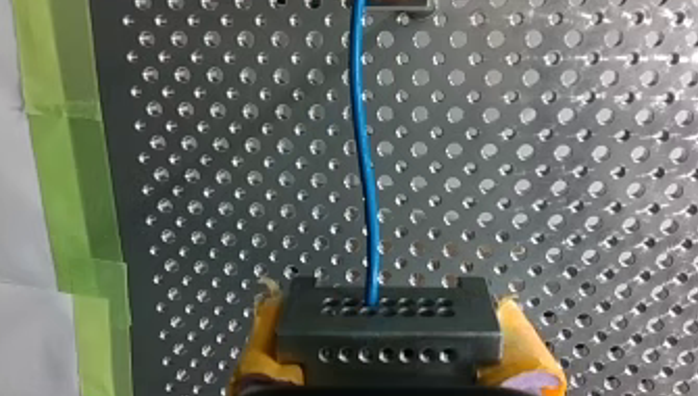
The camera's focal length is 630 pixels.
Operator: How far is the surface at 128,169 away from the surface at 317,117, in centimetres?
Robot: ~12.7 cm.
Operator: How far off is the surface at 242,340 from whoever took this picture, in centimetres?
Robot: ~41.5 cm.
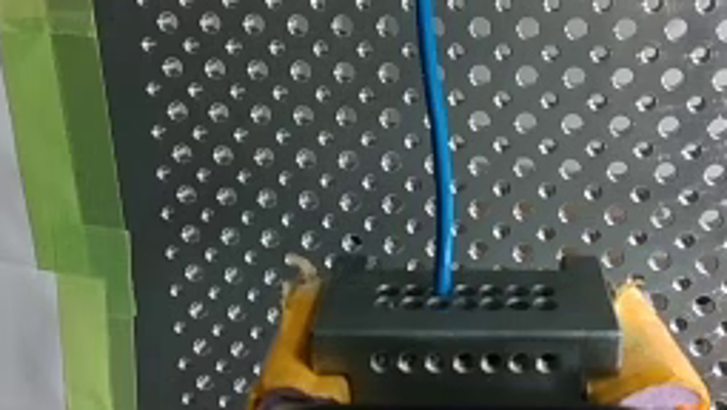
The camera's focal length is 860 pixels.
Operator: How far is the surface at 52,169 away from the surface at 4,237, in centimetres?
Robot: ~5.0 cm.
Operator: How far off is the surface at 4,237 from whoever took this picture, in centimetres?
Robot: ~45.3 cm.
